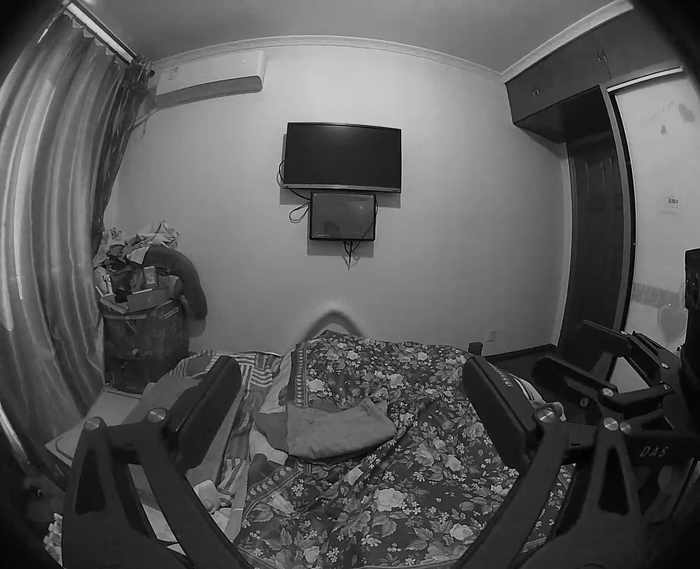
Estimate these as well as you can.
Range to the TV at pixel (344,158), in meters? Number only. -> 1.53
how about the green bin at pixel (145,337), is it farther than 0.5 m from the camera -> yep
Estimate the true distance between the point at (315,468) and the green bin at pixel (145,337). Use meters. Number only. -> 1.24
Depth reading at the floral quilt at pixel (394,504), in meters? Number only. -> 0.32
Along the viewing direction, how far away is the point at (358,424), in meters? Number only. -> 0.58
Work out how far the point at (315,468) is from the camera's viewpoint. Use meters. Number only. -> 0.50
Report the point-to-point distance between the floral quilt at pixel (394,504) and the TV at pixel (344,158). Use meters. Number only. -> 1.65
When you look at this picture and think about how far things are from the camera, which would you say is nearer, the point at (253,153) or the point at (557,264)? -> point at (253,153)
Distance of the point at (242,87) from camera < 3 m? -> yep
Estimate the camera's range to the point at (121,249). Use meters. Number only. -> 1.30
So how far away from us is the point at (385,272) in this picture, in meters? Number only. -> 1.75
